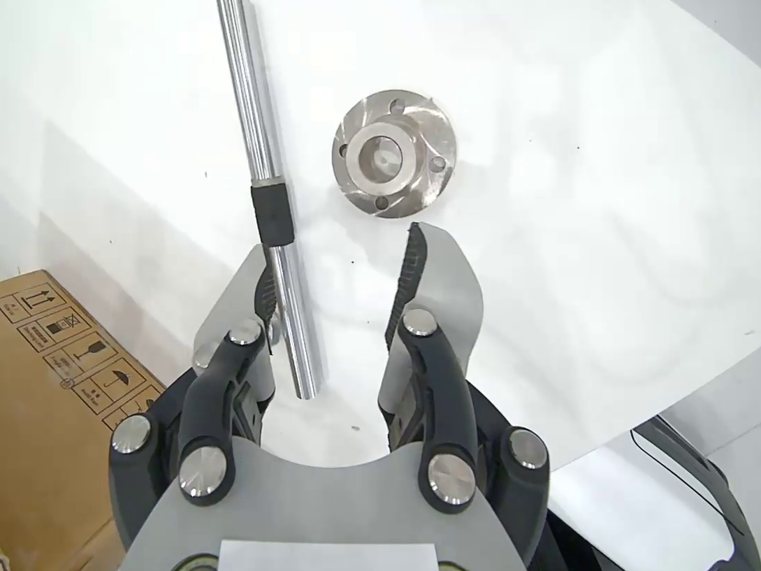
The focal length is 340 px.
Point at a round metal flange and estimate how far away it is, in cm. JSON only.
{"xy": [379, 166], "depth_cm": 15.1}
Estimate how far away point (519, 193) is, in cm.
13.7
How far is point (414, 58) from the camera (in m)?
0.140
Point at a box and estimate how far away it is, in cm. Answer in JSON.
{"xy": [18, 386], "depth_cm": 23.6}
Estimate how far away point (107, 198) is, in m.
0.250
